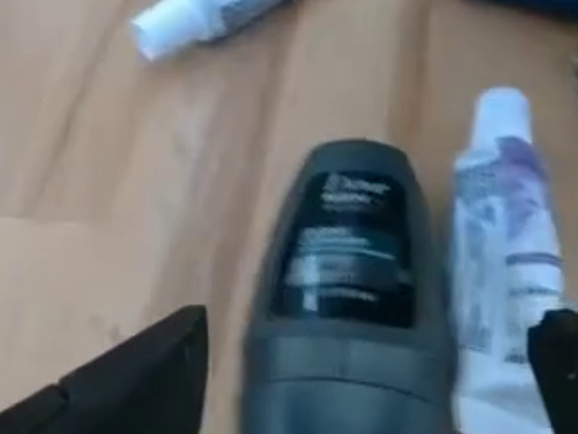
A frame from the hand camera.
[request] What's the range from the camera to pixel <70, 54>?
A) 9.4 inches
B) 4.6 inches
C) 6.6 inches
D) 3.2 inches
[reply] A
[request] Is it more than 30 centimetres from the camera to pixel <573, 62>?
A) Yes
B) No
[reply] B
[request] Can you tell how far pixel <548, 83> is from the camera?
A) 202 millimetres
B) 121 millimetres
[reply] A
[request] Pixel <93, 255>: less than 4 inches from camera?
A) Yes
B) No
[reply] B
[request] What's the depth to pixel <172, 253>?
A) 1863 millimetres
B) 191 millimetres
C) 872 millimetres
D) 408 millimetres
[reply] B
